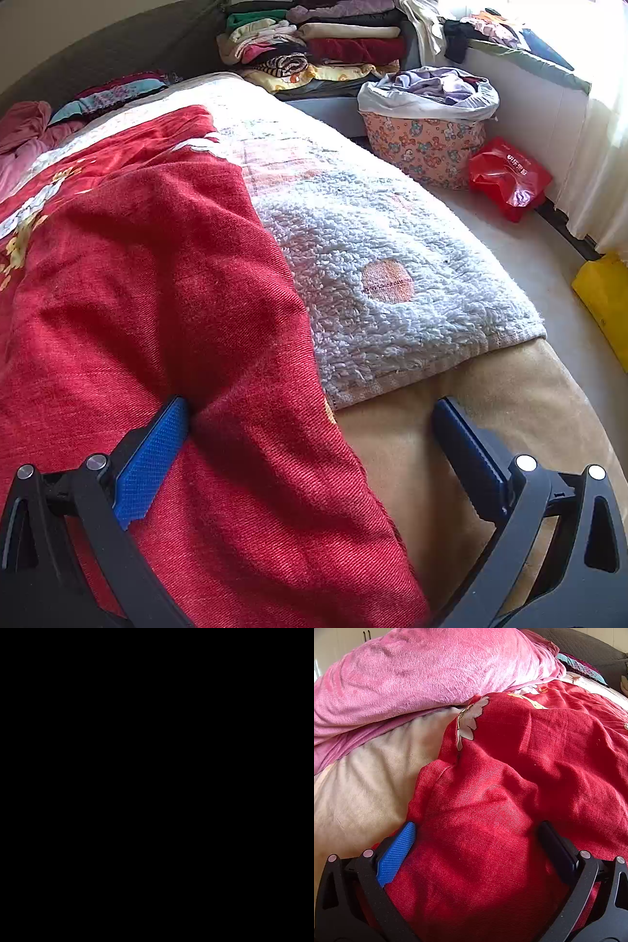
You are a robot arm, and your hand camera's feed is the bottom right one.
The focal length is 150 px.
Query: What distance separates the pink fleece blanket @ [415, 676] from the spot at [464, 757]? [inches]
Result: Straight line: 5 in.
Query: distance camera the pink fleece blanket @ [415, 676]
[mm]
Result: It's roughly 126 mm from the lens.
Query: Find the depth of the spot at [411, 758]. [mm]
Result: Maybe 150 mm.
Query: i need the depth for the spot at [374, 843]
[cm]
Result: Maybe 10 cm.
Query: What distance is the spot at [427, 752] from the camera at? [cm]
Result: About 15 cm.
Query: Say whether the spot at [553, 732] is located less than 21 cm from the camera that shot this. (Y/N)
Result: Y
